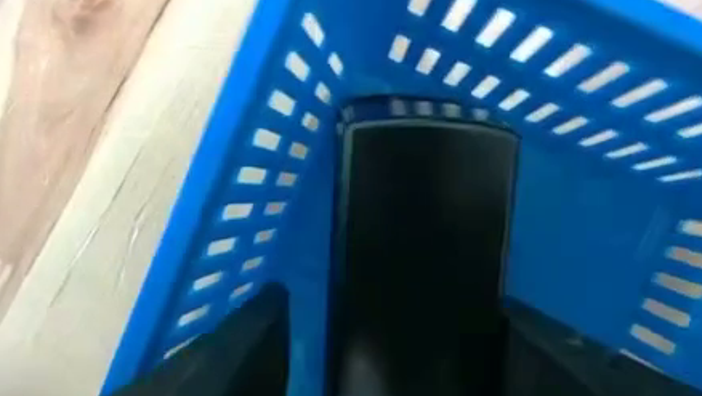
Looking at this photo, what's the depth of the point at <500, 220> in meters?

Roughly 0.086 m

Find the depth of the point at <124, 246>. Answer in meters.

Roughly 0.139 m

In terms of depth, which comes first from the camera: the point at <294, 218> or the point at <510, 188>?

The point at <510, 188>

